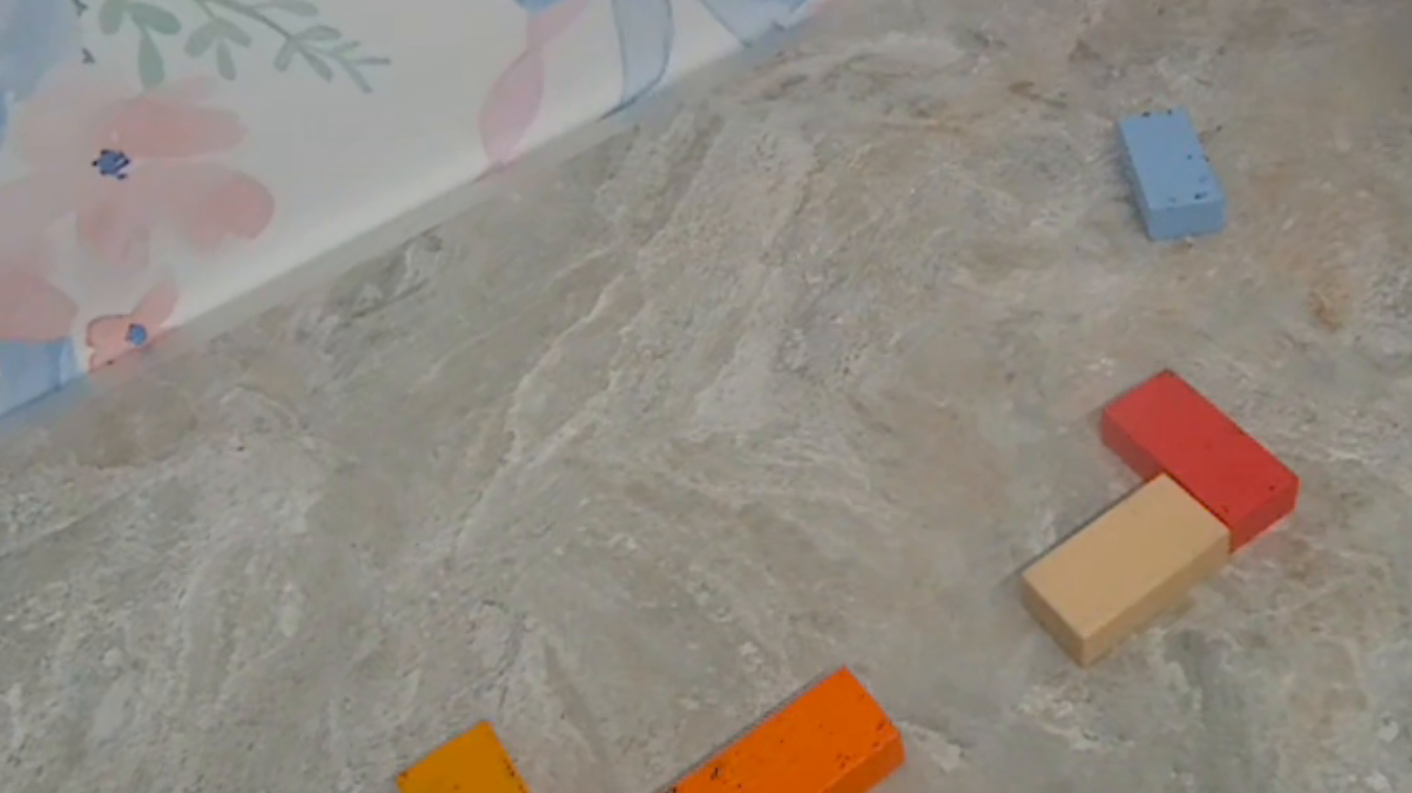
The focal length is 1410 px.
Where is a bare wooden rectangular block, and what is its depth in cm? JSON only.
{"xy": [1148, 546], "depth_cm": 42.5}
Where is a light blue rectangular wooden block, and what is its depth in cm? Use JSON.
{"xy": [1175, 187], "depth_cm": 54.5}
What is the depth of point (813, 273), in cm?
55.0
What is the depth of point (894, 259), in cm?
55.1
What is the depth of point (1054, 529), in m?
0.45
